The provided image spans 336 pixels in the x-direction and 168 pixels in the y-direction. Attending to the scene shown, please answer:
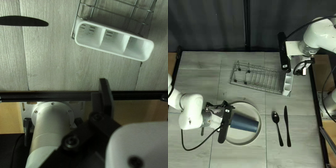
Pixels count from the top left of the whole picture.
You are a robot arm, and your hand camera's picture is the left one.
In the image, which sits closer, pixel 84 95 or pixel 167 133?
pixel 167 133

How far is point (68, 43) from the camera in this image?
0.414 meters

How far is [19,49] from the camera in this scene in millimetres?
410

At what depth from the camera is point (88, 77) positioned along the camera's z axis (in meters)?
0.467

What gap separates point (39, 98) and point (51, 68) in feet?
0.309

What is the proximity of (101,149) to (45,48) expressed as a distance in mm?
348

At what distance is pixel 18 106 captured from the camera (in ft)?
1.605

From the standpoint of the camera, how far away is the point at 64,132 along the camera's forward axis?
0.403 metres

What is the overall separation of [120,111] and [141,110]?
7.2cm

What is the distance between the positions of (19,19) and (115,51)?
225 mm

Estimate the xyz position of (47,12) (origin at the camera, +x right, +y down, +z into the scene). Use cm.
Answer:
(-8.1, -15.9, 37.6)

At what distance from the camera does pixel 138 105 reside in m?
0.532

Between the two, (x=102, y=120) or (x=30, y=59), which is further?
(x=30, y=59)

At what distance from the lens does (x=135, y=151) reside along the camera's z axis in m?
0.072

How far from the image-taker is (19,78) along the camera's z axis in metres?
0.447

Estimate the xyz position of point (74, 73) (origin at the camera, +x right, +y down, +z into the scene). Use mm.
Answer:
(-26, -29, 455)

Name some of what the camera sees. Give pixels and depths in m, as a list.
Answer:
- dark side rail (65, 96): 0.482 m

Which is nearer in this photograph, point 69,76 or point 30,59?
point 30,59
